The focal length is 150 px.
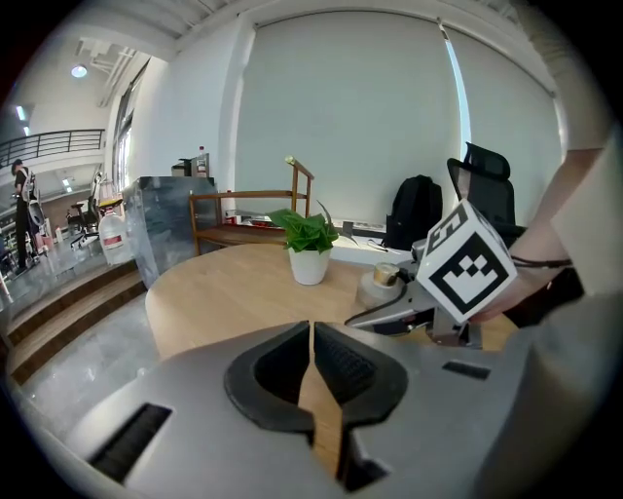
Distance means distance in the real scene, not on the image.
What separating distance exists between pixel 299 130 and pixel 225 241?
0.901 metres

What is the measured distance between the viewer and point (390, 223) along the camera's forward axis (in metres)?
0.864

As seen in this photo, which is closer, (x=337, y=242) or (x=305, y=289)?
(x=305, y=289)

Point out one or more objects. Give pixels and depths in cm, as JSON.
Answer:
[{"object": "container", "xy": [386, 284], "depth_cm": 17.5}]

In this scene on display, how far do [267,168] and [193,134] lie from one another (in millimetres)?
760

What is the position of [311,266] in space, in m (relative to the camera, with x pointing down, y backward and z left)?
(0.039, -0.332, 0.002)

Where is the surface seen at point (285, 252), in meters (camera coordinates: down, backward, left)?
(0.014, -0.566, 0.102)

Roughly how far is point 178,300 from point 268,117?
4.195 ft

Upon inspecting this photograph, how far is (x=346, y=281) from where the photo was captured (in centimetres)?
38.7

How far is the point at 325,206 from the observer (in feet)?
3.370

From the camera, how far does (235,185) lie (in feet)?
3.547

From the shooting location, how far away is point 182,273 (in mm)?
371

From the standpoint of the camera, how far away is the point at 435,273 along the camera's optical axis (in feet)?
0.318

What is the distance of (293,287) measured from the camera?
354mm

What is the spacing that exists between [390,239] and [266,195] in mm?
762

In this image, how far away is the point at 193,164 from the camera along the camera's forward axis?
857 millimetres

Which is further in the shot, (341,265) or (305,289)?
(341,265)

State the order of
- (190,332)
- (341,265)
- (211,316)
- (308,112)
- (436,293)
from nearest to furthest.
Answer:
(436,293), (190,332), (211,316), (341,265), (308,112)
